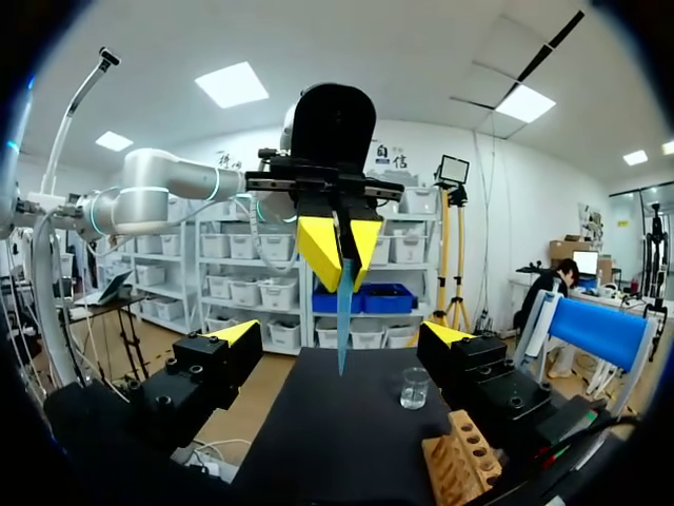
Tell me the distance between the camera and the tube seen at (343,311). About 0.11m.
How much extra distance from the camera does the spot at (368,286) have compared with the spot at (299,185)? About 2.12m.
Who's farther from the camera here, the spot at (271,402) or the spot at (510,281)? The spot at (510,281).
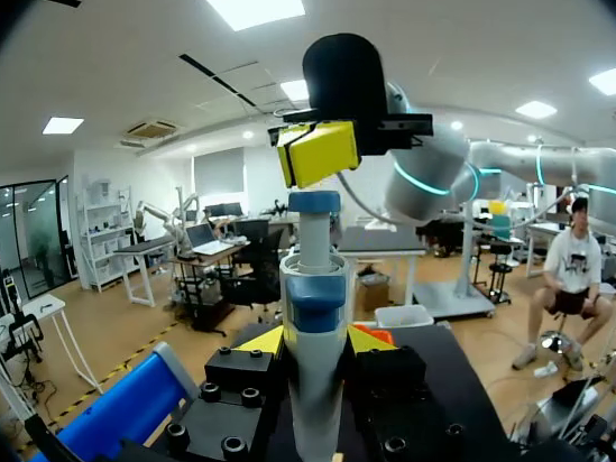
Tell me the distance between the camera and the spot at (181,373). About 0.23m.
How much extra distance from the camera does the spot at (215,142) have compared with the spot at (410,289)? About 2.78m.
Who's farther from the camera here, the spot at (244,105) or the spot at (476,313)? The spot at (244,105).
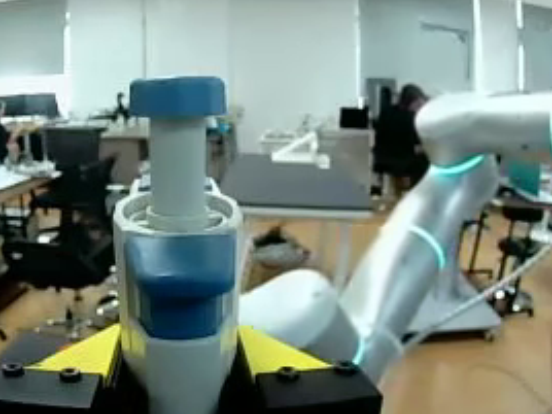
Tell me the distance between the camera and the spot at (320,116). About 5.17m.
How much extra distance from the camera does the spot at (77,112) have compared with the spot at (515,182)? About 2.60m.
Who's farther from the camera here, the spot at (79,85) or the spot at (274,204)? The spot at (79,85).
